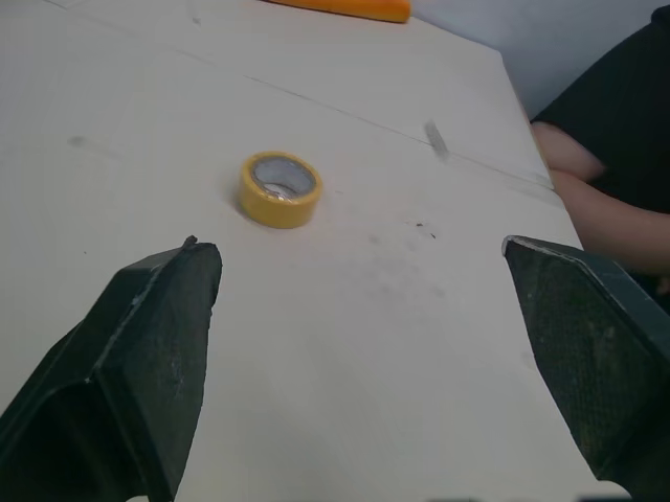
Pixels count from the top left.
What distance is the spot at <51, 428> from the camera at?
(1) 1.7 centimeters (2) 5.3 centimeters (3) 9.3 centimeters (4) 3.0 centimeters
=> 2
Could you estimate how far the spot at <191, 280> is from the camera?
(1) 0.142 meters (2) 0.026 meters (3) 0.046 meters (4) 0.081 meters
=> 4
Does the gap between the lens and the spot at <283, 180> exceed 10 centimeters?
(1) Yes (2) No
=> 1
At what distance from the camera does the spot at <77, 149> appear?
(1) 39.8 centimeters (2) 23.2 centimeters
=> 2
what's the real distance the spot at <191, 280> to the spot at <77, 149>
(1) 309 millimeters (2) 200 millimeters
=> 2
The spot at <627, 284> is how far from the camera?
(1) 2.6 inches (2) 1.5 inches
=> 1
